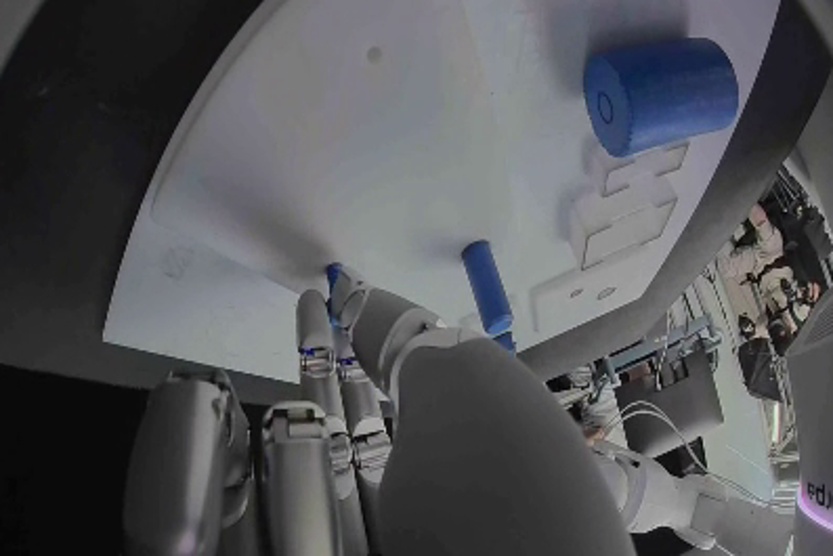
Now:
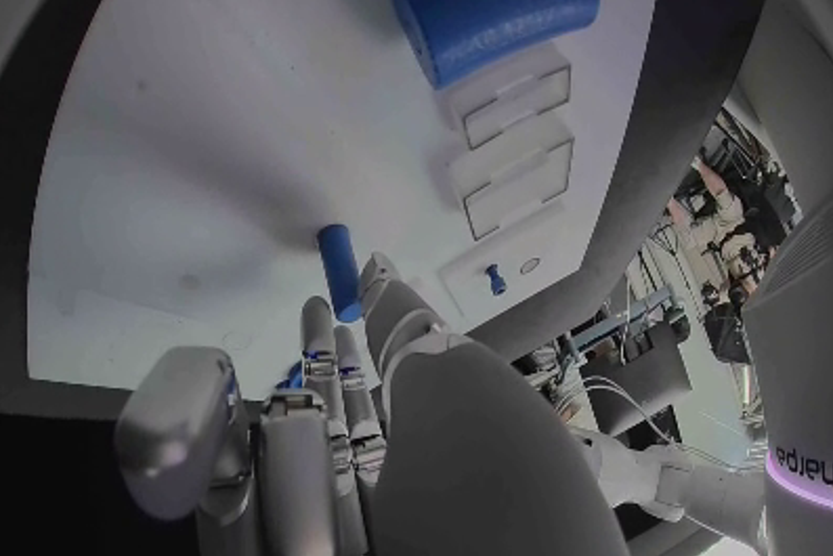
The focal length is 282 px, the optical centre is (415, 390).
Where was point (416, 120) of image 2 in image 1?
[564, 162]
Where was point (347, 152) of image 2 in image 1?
[505, 176]
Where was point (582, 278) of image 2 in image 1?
[640, 305]
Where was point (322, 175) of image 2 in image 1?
[478, 191]
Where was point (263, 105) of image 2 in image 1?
[454, 115]
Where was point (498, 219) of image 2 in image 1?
[602, 254]
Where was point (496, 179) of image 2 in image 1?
[614, 224]
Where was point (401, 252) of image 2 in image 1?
[513, 271]
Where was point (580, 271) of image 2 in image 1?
[640, 300]
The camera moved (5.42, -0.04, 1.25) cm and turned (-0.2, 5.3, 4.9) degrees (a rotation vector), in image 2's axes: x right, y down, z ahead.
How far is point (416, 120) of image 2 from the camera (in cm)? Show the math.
Match in image 1: (564, 162)
Lens distortion: too large to triangulate
Depth ≈ 10.2 cm
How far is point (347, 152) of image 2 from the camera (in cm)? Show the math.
Match in image 1: (505, 176)
Lens distortion: too large to triangulate
Depth ≈ 10.4 cm
